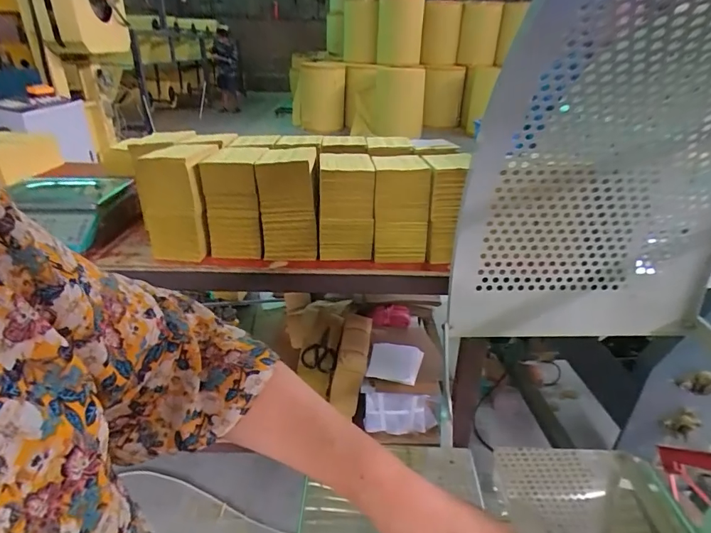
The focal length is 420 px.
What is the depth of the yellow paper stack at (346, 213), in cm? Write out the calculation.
Opposite edges: (346, 153), (346, 260)
Physical span ≈ 24.9 cm
Apparent span = 260 - 153 = 107 px
Depth = focal length × physical span / apparent span = 420 × 24.9 / 107 = 97.7 cm
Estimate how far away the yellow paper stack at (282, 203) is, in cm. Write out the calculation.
Opposite edges: (285, 148), (286, 261)
Physical span ≈ 26.4 cm
Apparent span = √((286 - 285)² + (261 - 148)²) = 113 px
Depth = focal length × physical span / apparent span = 420 × 26.4 / 113 = 98.1 cm
